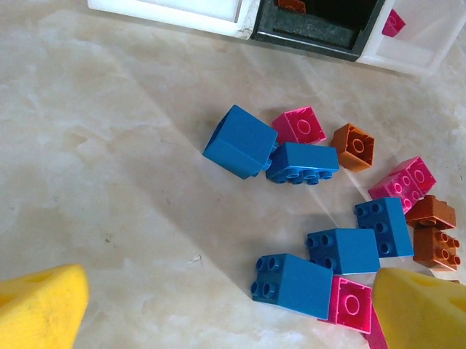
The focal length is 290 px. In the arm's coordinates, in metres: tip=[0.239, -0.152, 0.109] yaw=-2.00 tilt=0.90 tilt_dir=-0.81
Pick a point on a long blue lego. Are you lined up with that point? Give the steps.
Long blue lego: at (242, 145)
Where the gripper would land if it went straight down: (163, 282)
Offset right in the image ≈ 0.038 m
Offset up in the image ≈ 0.088 m
Image right, in the arm's axes = (cos(yaw), sin(yaw)) = (cos(-2.00), sin(-2.00)) = (-0.416, -0.909)
Image up, in the arm's axes = (-sin(yaw), cos(yaw)) = (0.909, -0.416)
Move = offset right × image right + offset up × image up = 0.038 × (-0.416, -0.909) + 0.088 × (0.909, -0.416) = (0.064, -0.071) m
Target = tip + move = (0.239, -0.152) + (0.064, -0.071) = (0.303, -0.223) m
Distance to move = √(0.064² + (-0.071)²) = 0.096 m
Lined up (within 0.02 m)? 0.096 ≥ 0.02, so no
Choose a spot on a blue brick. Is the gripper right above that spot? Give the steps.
Blue brick: at (346, 251)
Where the gripper would land if it went straight down: (163, 282)
Offset right in the image ≈ 0.119 m
Offset up in the image ≈ 0.021 m
Image right, in the arm's axes = (cos(yaw), sin(yaw)) = (cos(-2.00), sin(-2.00)) = (-0.416, -0.909)
Image up, in the arm's axes = (-sin(yaw), cos(yaw)) = (0.909, -0.416)
Move = offset right × image right + offset up × image up = 0.119 × (-0.416, -0.909) + 0.021 × (0.909, -0.416) = (-0.030, -0.117) m
Target = tip + move = (0.239, -0.152) + (-0.030, -0.117) = (0.209, -0.269) m
Distance to move = √((-0.030)² + (-0.117)²) = 0.121 m
Lined up (within 0.02 m)? 0.121 ≥ 0.02, so no
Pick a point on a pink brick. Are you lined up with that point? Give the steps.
Pink brick: at (298, 125)
Where the gripper would land if it went straight down: (163, 282)
Offset right in the image ≈ 0.097 m
Offset up in the image ≈ 0.124 m
Image right, in the arm's axes = (cos(yaw), sin(yaw)) = (cos(-2.00), sin(-2.00)) = (-0.416, -0.909)
Image up, in the arm's axes = (-sin(yaw), cos(yaw)) = (0.909, -0.416)
Move = offset right × image right + offset up × image up = 0.097 × (-0.416, -0.909) + 0.124 × (0.909, -0.416) = (0.072, -0.140) m
Target = tip + move = (0.239, -0.152) + (0.072, -0.140) = (0.311, -0.292) m
Distance to move = √(0.072² + (-0.140)²) = 0.157 m
Lined up (within 0.02 m)? 0.157 ≥ 0.02, so no
